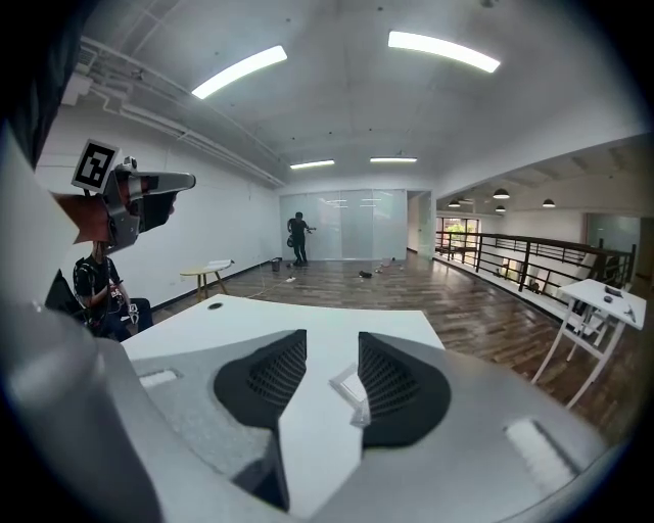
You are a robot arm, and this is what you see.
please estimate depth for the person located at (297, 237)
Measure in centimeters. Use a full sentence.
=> The depth of the person located at (297, 237) is 401.9 centimeters.
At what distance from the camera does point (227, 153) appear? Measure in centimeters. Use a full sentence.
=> Seen from the camera, point (227, 153) lies at a depth of 219.9 centimeters.
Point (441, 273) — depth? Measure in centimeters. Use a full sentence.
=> The range from the camera to point (441, 273) is 303.2 centimeters.
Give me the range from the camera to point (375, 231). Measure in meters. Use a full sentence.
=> In camera coordinates, point (375, 231) has a depth of 4.548 meters.
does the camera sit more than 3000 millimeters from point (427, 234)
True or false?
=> True
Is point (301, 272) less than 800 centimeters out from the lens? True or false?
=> True
